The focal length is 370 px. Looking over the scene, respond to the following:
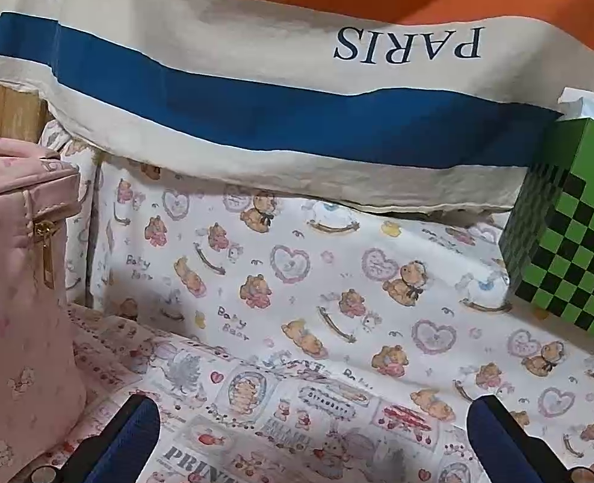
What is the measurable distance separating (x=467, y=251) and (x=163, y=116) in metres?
0.293

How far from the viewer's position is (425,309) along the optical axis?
269mm

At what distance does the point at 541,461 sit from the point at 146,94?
15.08 inches

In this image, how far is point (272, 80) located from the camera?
288 mm

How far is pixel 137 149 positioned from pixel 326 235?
19.9 cm

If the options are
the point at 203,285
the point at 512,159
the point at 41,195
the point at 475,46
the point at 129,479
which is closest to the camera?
the point at 129,479

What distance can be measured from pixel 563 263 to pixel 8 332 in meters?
0.321

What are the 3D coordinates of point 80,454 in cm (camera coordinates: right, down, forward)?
(-5.4, 5.0, 6.8)

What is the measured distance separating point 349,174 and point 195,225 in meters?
0.155

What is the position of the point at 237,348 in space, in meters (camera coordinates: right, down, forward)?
(-0.060, 0.106, 0.355)

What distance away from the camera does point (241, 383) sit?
0.871ft

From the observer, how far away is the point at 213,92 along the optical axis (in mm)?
300

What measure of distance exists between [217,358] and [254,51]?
25.8 centimetres

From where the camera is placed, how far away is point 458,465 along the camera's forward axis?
0.220 meters

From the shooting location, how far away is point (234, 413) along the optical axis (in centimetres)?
25.0

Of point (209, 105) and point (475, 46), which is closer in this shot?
point (475, 46)

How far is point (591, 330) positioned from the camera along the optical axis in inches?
7.72

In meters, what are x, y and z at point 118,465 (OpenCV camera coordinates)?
(-0.046, 0.054, 0.072)

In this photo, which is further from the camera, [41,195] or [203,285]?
[203,285]

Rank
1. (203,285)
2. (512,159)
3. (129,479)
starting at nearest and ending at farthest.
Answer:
1. (129,479)
2. (512,159)
3. (203,285)

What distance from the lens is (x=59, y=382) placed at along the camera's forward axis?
0.179m

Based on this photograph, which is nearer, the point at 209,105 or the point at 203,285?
the point at 209,105

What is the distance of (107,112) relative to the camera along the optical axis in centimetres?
33.1
